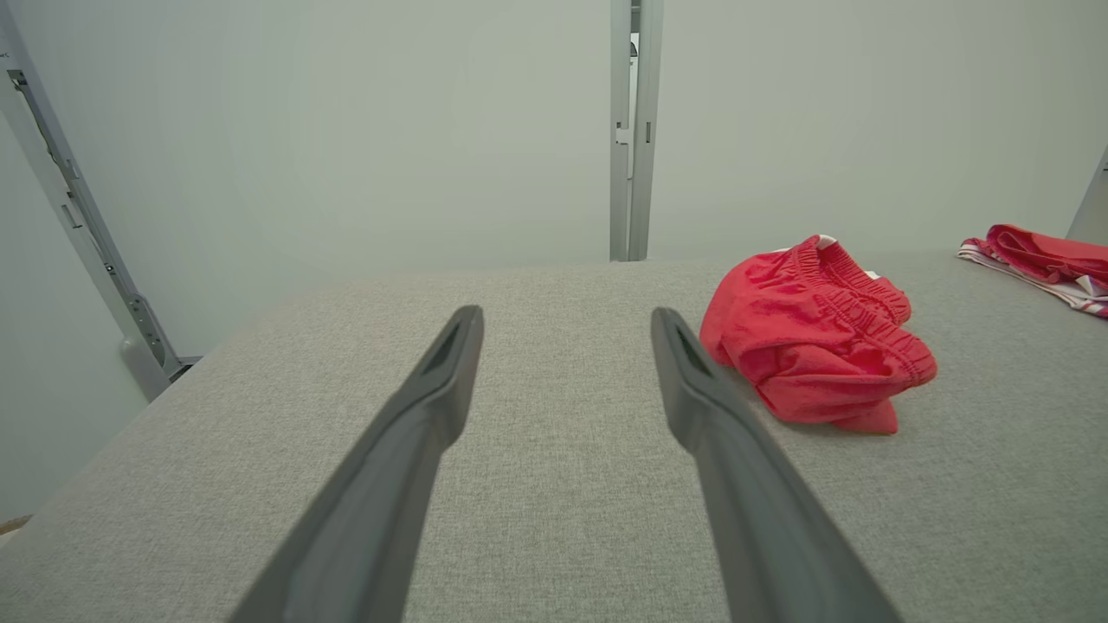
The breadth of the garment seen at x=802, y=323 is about 129 millimeters.
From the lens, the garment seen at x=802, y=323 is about 269 millimeters away.
